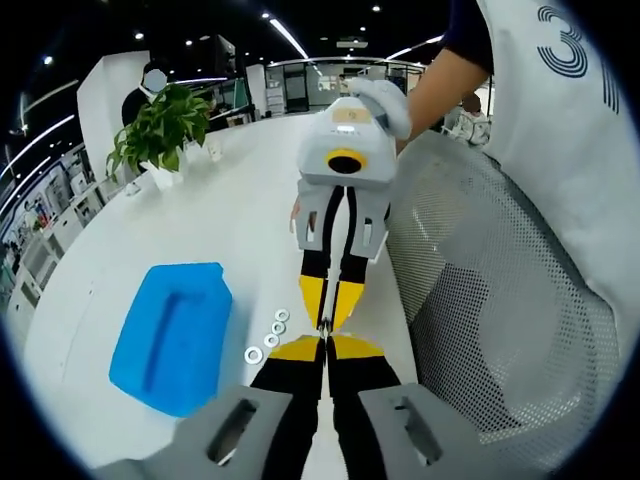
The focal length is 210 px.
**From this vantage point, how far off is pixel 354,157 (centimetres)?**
Approx. 12.7 cm

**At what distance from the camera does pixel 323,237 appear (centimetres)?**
Approx. 17.9 cm

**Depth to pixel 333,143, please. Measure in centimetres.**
Approx. 12.2 cm

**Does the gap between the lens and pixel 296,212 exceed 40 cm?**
Nope

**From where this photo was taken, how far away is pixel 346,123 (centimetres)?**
Approx. 11.8 cm

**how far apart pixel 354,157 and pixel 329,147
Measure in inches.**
Approx. 0.7 in

